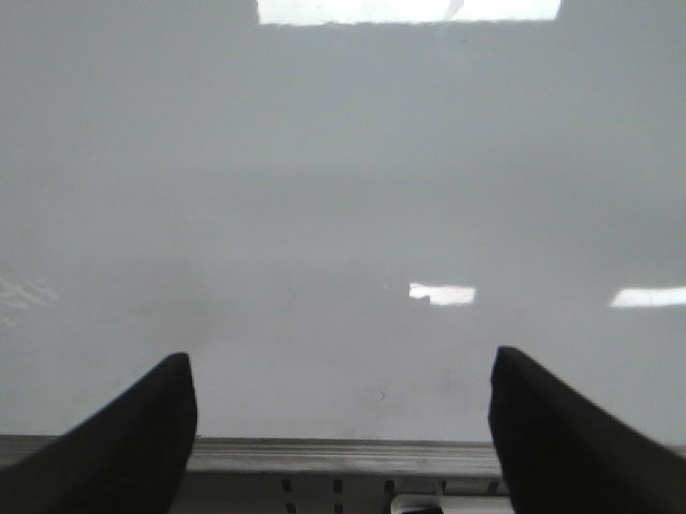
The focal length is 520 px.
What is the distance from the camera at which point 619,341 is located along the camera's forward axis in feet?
0.96

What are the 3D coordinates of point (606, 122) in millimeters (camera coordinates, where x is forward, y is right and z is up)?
(285, 139, 66)

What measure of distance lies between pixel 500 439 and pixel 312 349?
19.5 cm

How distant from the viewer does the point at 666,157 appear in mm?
285

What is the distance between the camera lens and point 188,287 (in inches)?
11.71

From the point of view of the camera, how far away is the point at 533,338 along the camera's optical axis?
29.5 cm

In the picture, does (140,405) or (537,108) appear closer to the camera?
(140,405)

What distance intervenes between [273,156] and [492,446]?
20.3 centimetres

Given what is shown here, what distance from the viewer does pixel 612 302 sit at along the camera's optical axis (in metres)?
0.29

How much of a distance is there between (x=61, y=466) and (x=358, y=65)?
0.25m

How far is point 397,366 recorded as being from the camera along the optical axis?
297 mm

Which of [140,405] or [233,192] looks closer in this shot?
[140,405]

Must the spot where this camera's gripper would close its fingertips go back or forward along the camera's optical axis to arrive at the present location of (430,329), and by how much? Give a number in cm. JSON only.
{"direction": "forward", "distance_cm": 17.9}

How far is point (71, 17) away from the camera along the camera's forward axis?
28.8 cm

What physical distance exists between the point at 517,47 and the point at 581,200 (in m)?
0.09

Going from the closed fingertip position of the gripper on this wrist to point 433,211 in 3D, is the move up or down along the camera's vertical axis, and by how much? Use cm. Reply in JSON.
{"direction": "up", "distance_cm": 5.1}

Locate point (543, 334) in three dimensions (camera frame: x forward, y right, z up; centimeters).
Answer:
(29.5, 11.0, -5.0)

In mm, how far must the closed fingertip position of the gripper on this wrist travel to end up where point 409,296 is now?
181

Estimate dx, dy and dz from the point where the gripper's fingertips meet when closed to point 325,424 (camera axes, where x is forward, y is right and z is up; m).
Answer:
(0.182, -0.013, -0.070)

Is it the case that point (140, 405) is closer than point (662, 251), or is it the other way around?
point (140, 405)

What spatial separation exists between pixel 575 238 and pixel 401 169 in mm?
103

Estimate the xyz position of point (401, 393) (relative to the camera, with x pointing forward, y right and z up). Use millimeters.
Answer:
(298, 31, -84)

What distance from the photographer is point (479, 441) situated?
0.30 meters

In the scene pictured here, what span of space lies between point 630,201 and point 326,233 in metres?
0.17

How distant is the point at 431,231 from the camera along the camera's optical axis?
0.958 ft
